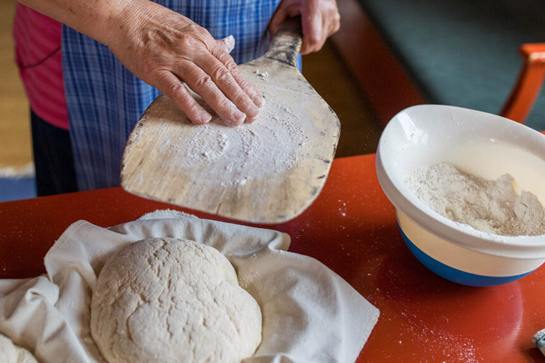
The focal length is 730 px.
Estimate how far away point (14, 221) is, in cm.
108.2
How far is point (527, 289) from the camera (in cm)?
101.4
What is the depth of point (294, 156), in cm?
92.6
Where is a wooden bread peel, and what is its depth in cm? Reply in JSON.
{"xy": [241, 152], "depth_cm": 93.0}
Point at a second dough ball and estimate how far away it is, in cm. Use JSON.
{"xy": [173, 305], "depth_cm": 88.7}
